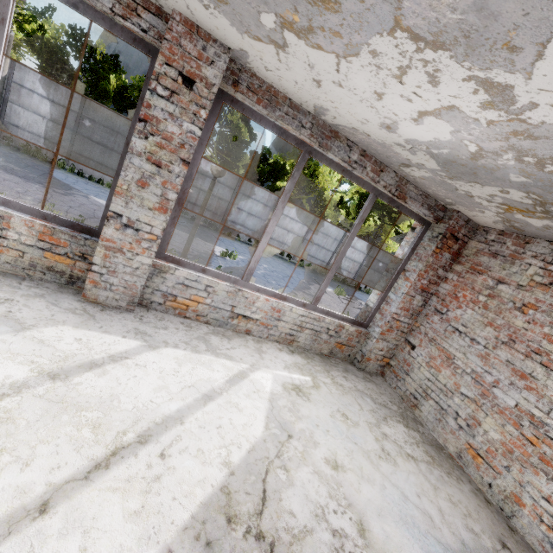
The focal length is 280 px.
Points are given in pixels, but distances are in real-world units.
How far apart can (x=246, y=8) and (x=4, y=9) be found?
91.1 inches

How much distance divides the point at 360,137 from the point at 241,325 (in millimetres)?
3084

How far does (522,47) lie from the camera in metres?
1.33

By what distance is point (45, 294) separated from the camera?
10.3 ft

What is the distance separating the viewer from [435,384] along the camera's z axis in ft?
14.5

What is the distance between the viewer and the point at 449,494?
3.16m

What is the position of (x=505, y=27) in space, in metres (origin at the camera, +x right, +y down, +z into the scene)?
(1.06, -1.15, 1.28)

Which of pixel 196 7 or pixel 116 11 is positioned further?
pixel 116 11

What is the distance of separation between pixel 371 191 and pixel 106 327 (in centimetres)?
398

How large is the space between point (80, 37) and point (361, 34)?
21949 mm

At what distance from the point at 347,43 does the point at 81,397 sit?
3.30 metres

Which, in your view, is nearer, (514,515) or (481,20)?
(481,20)

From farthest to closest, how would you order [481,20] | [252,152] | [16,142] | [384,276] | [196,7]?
[252,152]
[16,142]
[384,276]
[196,7]
[481,20]

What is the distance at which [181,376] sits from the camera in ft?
9.62

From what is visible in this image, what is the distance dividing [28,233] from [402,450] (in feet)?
16.9

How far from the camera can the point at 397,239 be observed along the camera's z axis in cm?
670

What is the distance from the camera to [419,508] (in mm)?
2768

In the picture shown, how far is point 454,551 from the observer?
2.50m

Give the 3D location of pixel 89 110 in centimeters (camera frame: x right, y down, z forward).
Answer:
(-958, -852, 1416)

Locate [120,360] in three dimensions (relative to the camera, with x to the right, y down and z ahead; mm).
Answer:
(-1548, 836, 2744)

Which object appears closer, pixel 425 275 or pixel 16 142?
pixel 425 275

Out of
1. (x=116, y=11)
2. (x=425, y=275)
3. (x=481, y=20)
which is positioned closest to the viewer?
(x=481, y=20)

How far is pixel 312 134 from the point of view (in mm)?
3541
